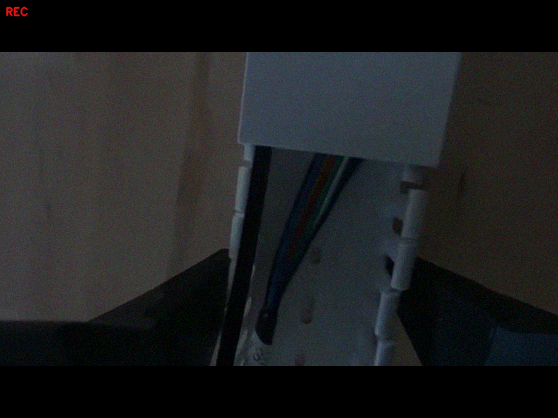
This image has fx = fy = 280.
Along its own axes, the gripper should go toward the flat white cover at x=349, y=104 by 0.3 inches to the right and 2.2 inches up.
